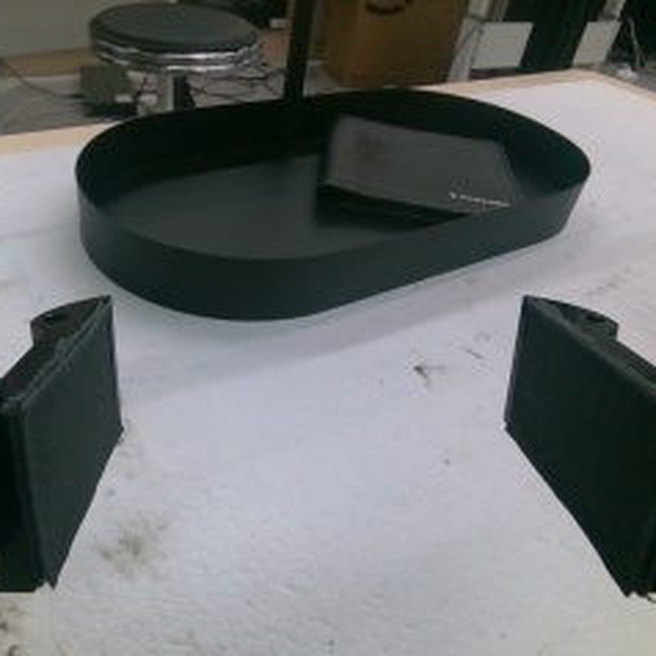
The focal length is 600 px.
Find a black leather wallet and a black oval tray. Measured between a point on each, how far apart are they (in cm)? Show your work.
Black leather wallet: at (423, 175), depth ≈ 33.8 cm
Black oval tray: at (208, 230), depth ≈ 29.9 cm
Difference in the image plane ≈ 12.4 cm
Depth difference = 33.8 − 29.9 = 3.9 cm
Distance = √(difference in the image plane² + depth difference²) = √(12.4² + 3.9²) = 13.0 cm
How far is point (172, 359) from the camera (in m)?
0.226
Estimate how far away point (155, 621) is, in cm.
15.0
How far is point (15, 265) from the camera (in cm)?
26.3
